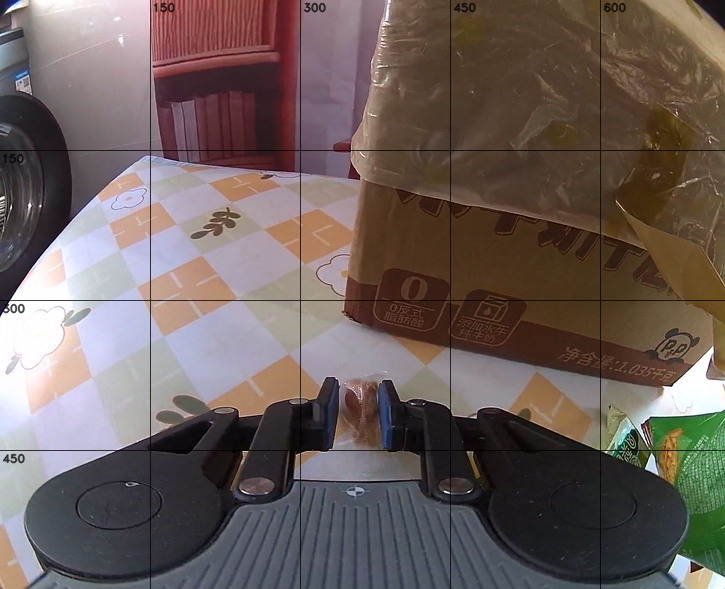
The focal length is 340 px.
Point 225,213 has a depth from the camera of 268 millimeters.
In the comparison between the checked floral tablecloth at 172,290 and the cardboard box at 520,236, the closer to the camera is the cardboard box.
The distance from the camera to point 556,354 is 185 millimeters.
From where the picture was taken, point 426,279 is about 164 millimeters away.
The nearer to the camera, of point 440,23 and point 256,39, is point 440,23.
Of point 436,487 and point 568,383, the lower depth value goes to point 436,487.
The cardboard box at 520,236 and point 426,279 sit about 51 millimeters from each other.
